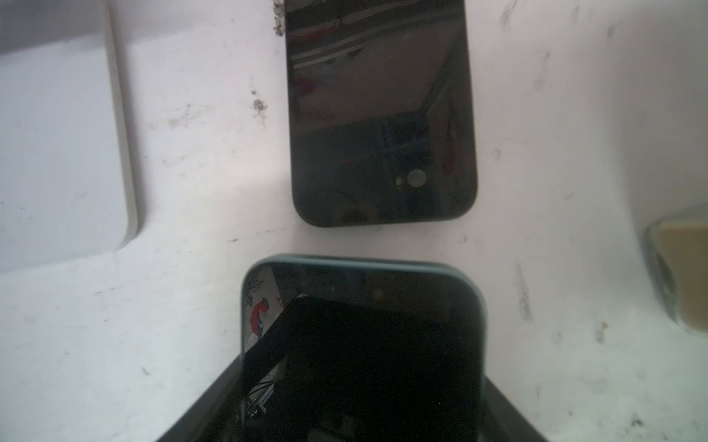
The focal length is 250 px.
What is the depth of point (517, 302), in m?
0.100
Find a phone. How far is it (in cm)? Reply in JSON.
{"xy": [379, 89], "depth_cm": 9.8}
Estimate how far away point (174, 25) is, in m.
0.107
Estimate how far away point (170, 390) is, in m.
0.098
